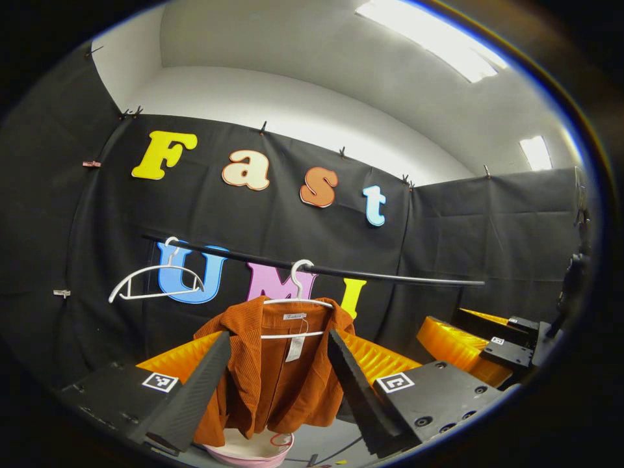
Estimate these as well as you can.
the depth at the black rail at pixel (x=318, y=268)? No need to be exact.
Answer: Around 16 inches.
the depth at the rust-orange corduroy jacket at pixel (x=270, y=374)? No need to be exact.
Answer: Around 15 inches.
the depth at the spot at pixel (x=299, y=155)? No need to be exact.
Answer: Around 41 inches.
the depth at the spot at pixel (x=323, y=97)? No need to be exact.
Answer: Around 62 inches.
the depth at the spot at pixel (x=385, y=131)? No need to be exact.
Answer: Around 63 inches.
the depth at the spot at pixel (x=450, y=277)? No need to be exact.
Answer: Around 32 inches.
